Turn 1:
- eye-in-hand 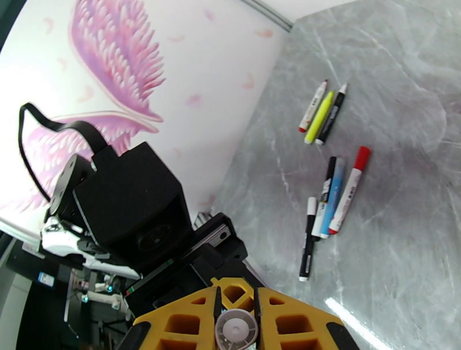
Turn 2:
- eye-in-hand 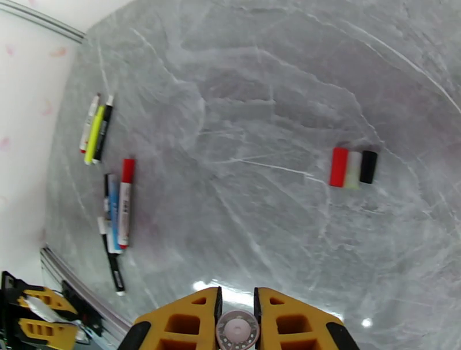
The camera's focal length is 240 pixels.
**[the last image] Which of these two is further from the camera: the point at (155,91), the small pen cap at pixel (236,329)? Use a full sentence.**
Out of the point at (155,91) and the small pen cap at pixel (236,329), the one further from the camera is the point at (155,91).

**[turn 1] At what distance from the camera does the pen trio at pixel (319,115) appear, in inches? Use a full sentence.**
The pen trio at pixel (319,115) appears at a camera distance of 17.5 inches.

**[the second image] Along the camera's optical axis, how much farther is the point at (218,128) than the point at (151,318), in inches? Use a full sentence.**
The extra depth of the point at (218,128) over the point at (151,318) is 9.5 inches.

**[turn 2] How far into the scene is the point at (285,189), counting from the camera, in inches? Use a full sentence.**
As far as I can tell, the point at (285,189) is 10.3 inches from the camera.

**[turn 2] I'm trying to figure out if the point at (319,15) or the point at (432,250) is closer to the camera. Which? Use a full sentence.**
Of the two, the point at (319,15) and the point at (432,250), the one nearest the camera is the point at (432,250).

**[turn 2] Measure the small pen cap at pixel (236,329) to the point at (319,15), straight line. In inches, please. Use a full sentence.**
The segment joining the small pen cap at pixel (236,329) and the point at (319,15) has a length of 13.5 inches.

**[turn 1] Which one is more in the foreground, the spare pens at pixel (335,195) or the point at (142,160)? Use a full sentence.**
Comparing how far the spare pens at pixel (335,195) and the point at (142,160) are from the camera, the nearer is the point at (142,160).

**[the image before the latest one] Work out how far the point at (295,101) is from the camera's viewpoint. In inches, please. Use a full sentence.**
The camera is separated from the point at (295,101) by 21.9 inches.

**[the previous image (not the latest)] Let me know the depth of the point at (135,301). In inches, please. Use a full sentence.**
Seen from the camera, the point at (135,301) lies at a depth of 5.1 inches.

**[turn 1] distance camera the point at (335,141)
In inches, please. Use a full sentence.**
The point at (335,141) appears at a camera distance of 16.2 inches.

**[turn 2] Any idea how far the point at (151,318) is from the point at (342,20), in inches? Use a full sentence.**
The direct distance between the point at (151,318) and the point at (342,20) works out to 13.6 inches.

